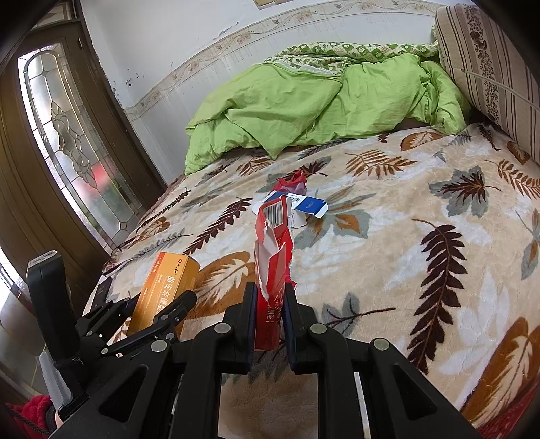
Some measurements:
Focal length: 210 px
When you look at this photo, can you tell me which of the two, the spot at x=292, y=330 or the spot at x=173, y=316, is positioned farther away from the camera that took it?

The spot at x=173, y=316.

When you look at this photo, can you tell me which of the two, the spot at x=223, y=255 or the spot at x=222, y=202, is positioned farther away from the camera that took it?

The spot at x=222, y=202.

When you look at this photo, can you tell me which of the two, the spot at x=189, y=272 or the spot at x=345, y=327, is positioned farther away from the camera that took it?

The spot at x=189, y=272.

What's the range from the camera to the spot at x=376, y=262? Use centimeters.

Around 20.4 centimeters.

